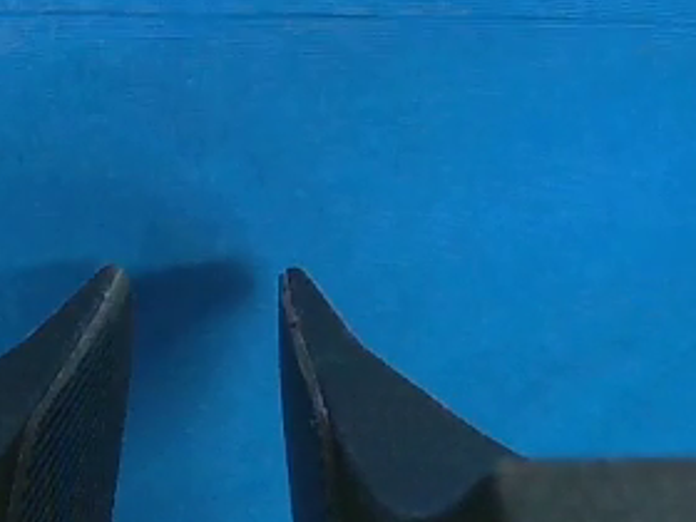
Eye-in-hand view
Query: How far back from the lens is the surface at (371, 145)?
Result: About 153 mm from the camera.
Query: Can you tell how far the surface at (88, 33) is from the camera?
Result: 131 mm.
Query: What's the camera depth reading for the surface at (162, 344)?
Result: Depth: 153 mm.
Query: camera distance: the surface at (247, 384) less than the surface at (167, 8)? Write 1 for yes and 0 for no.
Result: 0
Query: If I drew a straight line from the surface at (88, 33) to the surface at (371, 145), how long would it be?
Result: The distance is about 47 mm.
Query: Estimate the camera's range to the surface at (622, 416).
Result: The depth is 198 mm.
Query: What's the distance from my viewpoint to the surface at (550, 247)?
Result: That's 175 mm.
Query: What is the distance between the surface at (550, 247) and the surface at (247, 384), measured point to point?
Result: ~58 mm
